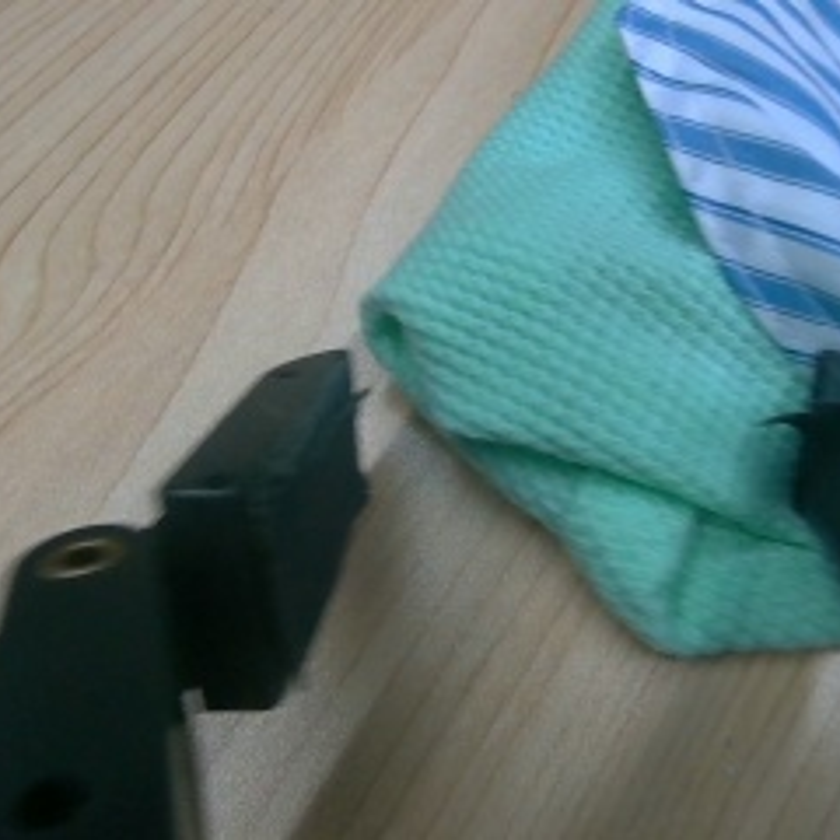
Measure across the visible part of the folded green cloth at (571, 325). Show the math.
Real size ~ 7.8 cm
Endpoints: (480, 149), (738, 650)
Size in pixels = sqrt((738 - 480)**2 + (650 - 149)**2) = 564 px
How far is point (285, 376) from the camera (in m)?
0.087
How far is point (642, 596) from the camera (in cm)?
9.6
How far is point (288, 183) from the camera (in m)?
0.131
